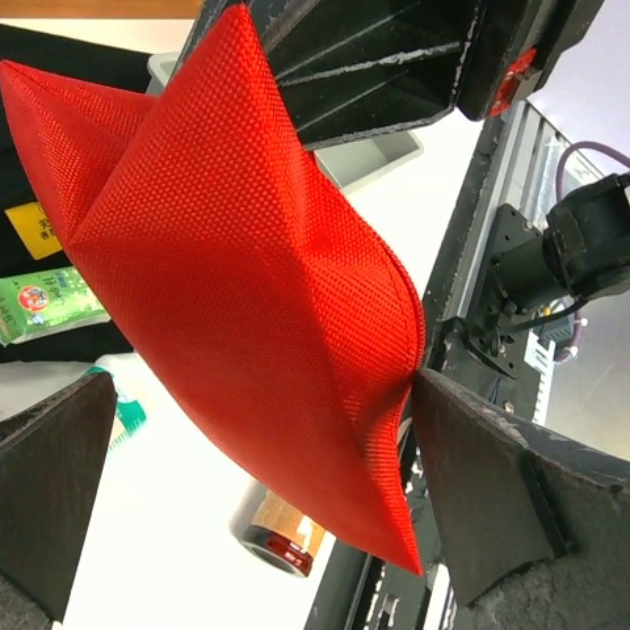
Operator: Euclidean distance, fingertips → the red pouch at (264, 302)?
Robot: 3.9 cm.
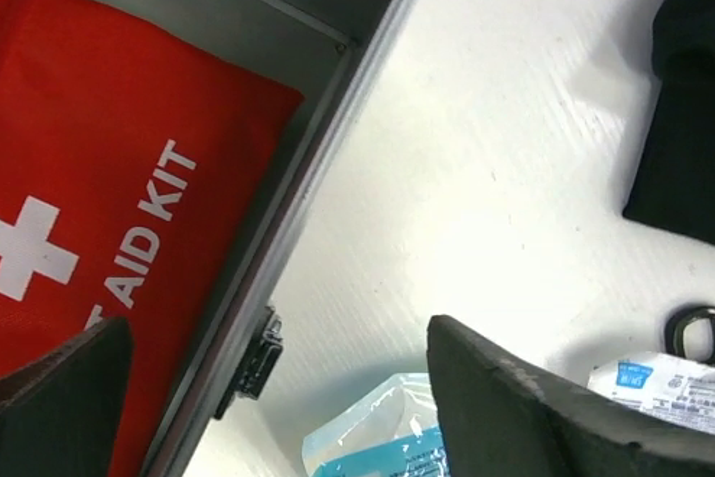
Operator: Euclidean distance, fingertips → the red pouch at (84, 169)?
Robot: 9.9 cm.
